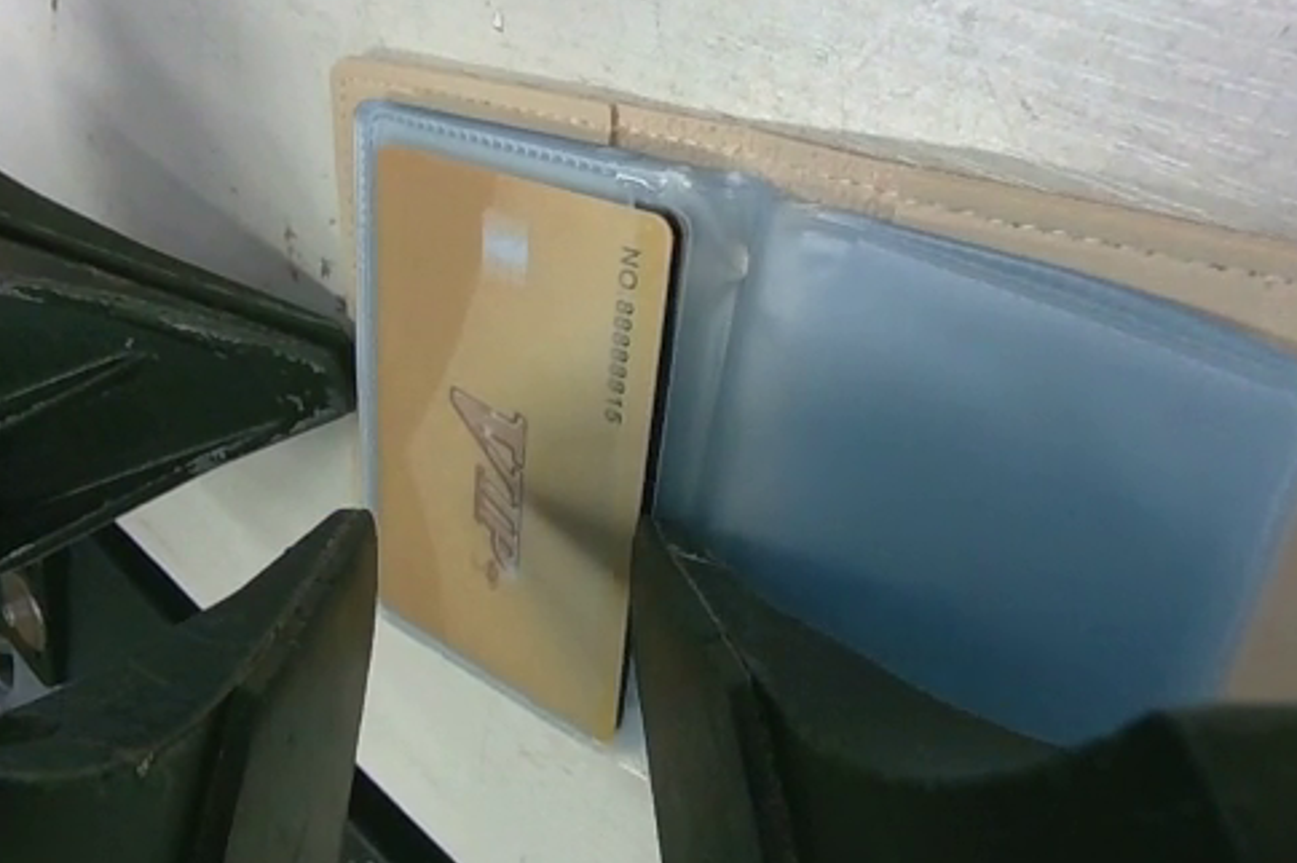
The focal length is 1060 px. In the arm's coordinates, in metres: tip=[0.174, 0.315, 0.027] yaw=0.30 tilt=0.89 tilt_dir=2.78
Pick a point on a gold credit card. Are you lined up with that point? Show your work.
Gold credit card: at (515, 435)
Spot straight below the gripper: (556, 510)
Offset right in the picture ≈ -0.007 m
Offset up in the picture ≈ 0.010 m
Picture right, in the arm's axes = (cos(yaw), sin(yaw)) = (cos(0.30), sin(0.30)) = (0.955, 0.296)
Picture up, in the arm's axes = (-sin(yaw), cos(yaw)) = (-0.296, 0.955)
Move = offset right × picture right + offset up × picture up = -0.007 × (0.955, 0.296) + 0.010 × (-0.296, 0.955) = (-0.010, 0.007) m
New position = tip + move = (0.174, 0.315) + (-0.010, 0.007) = (0.164, 0.322) m
Length of the move = √((-0.010)² + 0.007²) = 0.012 m
Lined up (within 0.02 m)? 0.012 < 0.02, so yes
